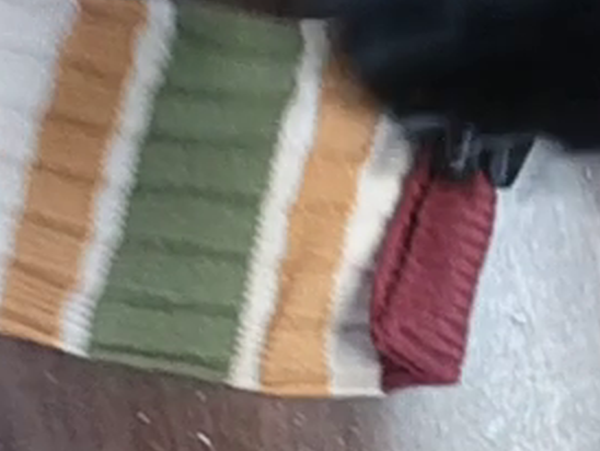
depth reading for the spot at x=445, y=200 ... 6 inches.
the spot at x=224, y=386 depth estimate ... 6 inches.
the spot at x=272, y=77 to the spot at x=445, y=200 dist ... 2 inches.
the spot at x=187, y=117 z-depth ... 6 inches.
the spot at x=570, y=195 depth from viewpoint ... 7 inches.
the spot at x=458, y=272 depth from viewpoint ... 6 inches.
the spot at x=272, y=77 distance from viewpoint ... 7 inches.
